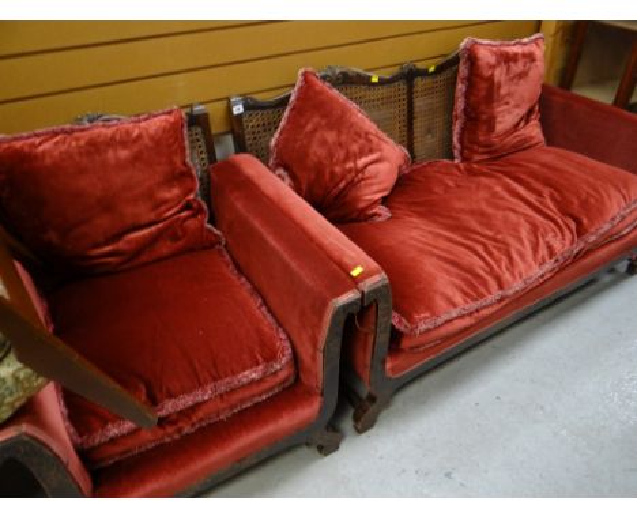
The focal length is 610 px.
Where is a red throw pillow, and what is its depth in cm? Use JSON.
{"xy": [335, 153], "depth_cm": 185.4}
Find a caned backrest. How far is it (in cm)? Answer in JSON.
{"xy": [380, 98], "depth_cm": 209.2}
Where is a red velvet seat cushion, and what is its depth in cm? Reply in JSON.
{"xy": [169, 349], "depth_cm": 145.3}
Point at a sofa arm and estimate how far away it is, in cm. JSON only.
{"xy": [286, 255], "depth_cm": 146.2}
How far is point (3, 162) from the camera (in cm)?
148.3
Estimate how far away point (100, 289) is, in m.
1.61
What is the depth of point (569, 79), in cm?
271.1
